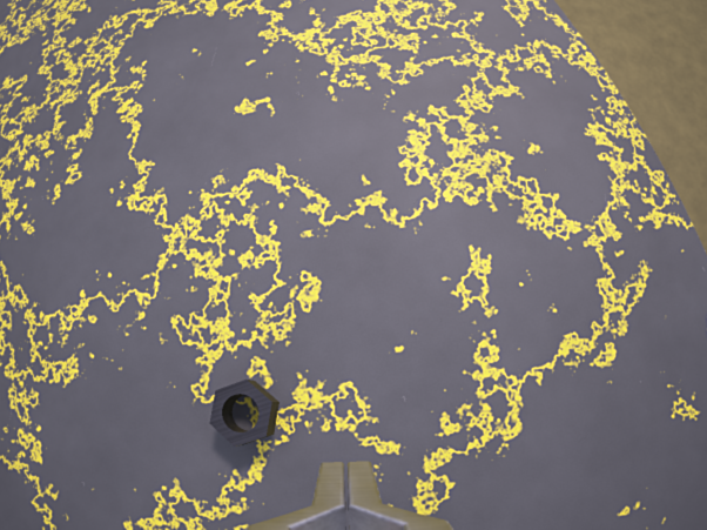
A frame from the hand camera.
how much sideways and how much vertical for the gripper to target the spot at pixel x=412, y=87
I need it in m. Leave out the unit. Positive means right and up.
(+0.047, +0.164)
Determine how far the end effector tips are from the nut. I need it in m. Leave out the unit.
0.115
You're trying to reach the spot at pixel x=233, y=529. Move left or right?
left
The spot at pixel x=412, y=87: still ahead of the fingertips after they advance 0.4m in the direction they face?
no
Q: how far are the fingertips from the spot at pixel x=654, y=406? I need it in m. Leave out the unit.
0.195
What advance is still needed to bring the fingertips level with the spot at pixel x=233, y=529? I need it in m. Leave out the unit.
0.072
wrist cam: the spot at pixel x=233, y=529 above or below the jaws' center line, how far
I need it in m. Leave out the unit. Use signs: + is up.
-0.087
